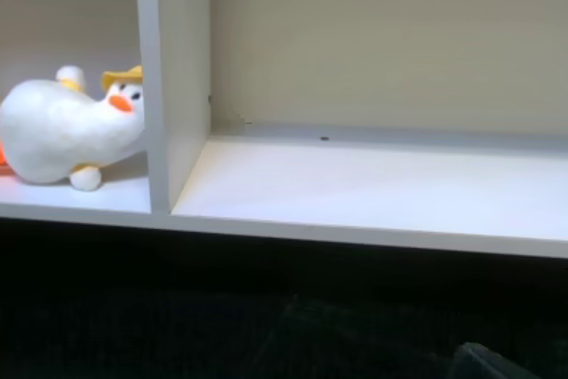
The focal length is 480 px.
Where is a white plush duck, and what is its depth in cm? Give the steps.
Position in the image: (67, 134)
Endpoints: (40, 80), (40, 182)
Span in pixels = 182 − 80 = 102 px
True span ≈ 7.4 cm
Depth = focal length × true span ÷ span in pixels = 480 × 7.4 ÷ 102 = 34.8 cm
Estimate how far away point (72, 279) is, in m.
0.408
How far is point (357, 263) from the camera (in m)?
0.423
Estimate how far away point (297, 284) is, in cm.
39.7
